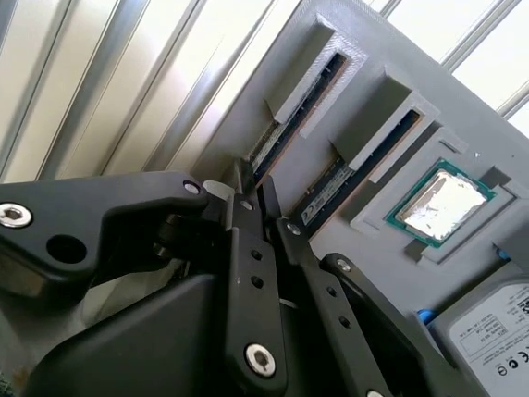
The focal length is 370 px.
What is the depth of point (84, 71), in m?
0.15
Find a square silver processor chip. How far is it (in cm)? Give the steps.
Pixel: (448, 200)
Edges: (415, 233), (468, 180)
Size in the image = √((468 − 415)² + (233 − 180)²) = 75 px
Physical size ≈ 3.3 cm
Distance = focal length × physical size ÷ size in the image = 370 × 3.3 ÷ 75 = 16.3 cm
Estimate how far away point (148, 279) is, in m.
0.20
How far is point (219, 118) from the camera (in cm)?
16.0
